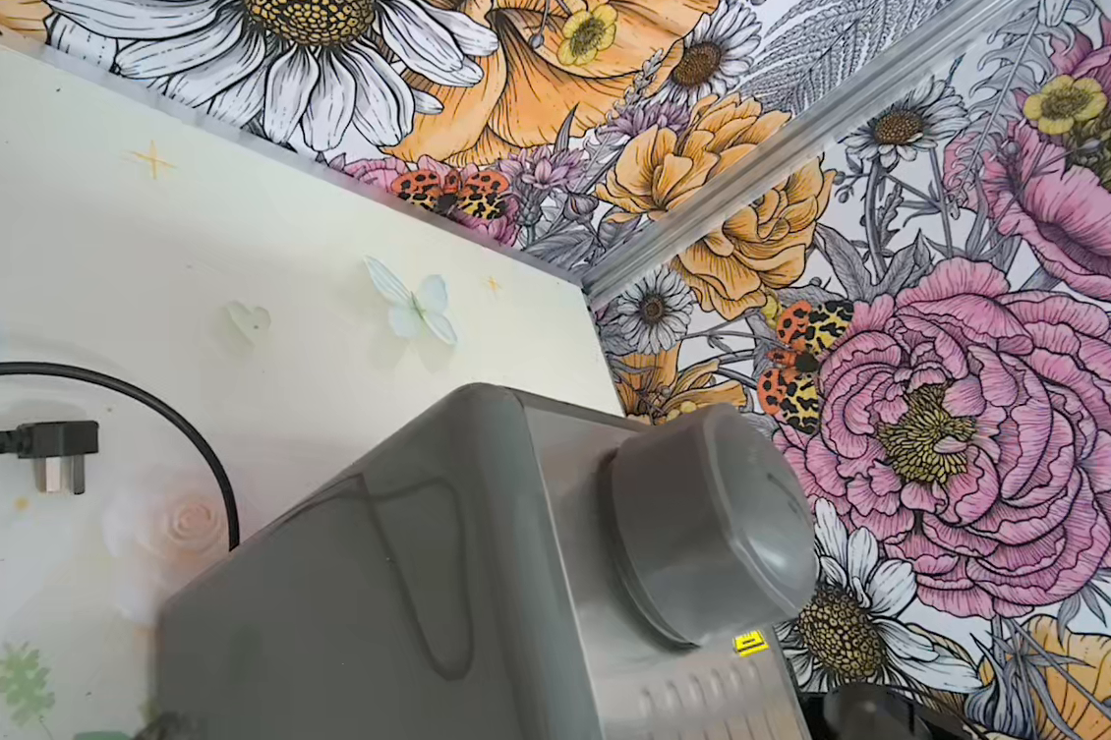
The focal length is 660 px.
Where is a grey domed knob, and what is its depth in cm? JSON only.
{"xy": [700, 483], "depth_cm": 21.4}
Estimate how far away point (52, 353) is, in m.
0.395
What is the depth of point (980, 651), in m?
0.663
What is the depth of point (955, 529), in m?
0.691
